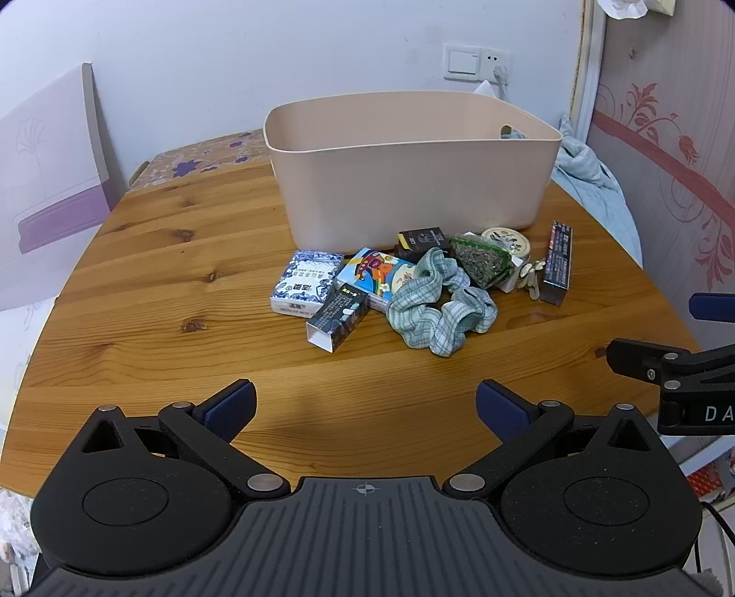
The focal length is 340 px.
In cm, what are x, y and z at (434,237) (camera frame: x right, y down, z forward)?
(6.2, -5.9, 30.5)

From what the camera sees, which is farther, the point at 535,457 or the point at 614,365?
the point at 614,365

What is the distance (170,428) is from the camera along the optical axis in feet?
0.255

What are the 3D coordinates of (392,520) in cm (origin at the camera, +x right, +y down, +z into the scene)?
(0.4, 3.8, 5.1)

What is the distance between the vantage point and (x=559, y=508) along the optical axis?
0.048 meters

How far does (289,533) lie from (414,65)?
0.810 meters

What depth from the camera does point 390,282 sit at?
11.03 inches

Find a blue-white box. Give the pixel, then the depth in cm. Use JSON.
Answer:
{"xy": [306, 283], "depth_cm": 28.2}

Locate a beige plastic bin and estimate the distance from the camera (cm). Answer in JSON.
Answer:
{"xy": [414, 184], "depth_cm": 27.5}

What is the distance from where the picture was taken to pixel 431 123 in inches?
16.88

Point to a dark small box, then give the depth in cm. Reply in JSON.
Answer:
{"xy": [338, 317], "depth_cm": 25.4}

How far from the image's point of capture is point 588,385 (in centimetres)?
22.6

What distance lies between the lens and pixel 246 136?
2.080 ft

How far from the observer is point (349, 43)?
1.852 ft

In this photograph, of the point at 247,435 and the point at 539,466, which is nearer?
the point at 539,466

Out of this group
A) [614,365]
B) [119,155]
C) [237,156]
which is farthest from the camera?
[119,155]

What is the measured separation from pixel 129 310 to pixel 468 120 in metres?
0.495

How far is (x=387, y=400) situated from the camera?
232 mm

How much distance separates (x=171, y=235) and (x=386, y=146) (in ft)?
1.005

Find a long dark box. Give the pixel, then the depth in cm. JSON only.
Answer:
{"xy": [558, 262], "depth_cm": 29.3}

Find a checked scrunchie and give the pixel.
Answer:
[437, 308]

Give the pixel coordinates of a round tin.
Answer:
(508,241)

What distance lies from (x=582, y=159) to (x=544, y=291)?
0.508 meters
